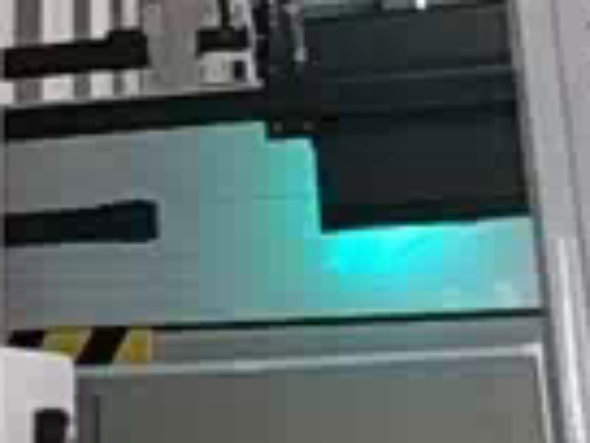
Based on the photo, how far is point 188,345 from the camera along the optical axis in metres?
2.094

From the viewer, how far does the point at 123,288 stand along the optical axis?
6.795ft

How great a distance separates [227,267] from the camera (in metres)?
2.077

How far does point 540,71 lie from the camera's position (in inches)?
17.52

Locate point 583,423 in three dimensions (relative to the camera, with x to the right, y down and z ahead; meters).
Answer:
(0.118, 0.084, 0.415)

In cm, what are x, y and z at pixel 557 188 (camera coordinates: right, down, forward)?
(11.3, -1.5, 43.5)

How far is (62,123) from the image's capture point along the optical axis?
1391 millimetres

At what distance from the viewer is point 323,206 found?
145.7 cm

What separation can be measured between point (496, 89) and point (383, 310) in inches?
31.34

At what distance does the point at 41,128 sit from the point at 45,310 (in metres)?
0.771

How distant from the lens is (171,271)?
207.6cm

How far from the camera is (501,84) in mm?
1360

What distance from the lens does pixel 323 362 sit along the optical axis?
183.6cm

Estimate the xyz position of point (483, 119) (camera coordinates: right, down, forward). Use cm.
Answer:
(26.4, -14.8, 140.4)

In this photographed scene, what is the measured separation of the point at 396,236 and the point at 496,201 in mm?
636
